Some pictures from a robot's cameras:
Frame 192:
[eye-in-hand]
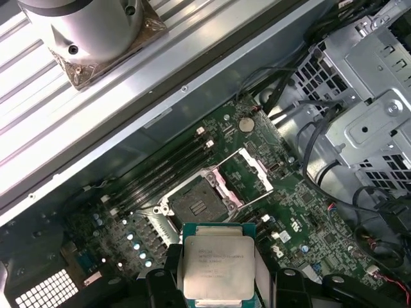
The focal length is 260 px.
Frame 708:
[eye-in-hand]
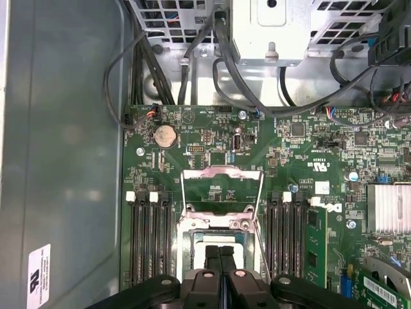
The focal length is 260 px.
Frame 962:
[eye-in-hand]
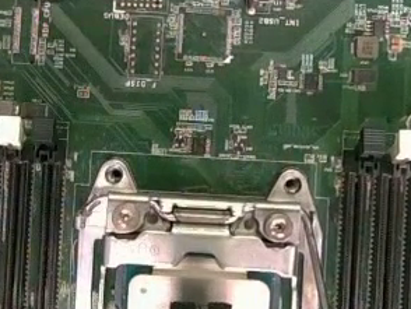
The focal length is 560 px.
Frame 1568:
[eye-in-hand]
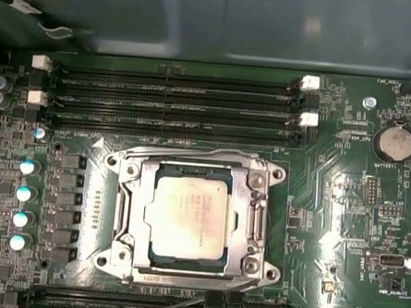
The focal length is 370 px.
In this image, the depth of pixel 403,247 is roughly 20.5 centimeters.
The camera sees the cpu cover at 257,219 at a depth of 19.9 centimeters.
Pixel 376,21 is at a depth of 16.4 centimeters.
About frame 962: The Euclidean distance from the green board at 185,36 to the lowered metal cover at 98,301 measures 8.7 centimeters.
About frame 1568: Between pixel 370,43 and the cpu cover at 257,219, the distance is 10.6 centimeters.
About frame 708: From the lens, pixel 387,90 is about 24.1 centimeters away.
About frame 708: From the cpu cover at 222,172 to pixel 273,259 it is 9.1 centimeters.
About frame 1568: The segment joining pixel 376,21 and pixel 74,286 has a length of 20.0 centimeters.
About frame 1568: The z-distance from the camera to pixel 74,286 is 19.7 centimeters.
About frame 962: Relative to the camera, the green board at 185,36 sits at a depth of 17.4 centimeters.
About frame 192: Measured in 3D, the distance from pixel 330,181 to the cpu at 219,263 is 25.0 centimeters.
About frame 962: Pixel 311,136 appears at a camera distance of 17.7 centimeters.
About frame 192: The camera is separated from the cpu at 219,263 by 15.3 centimeters.
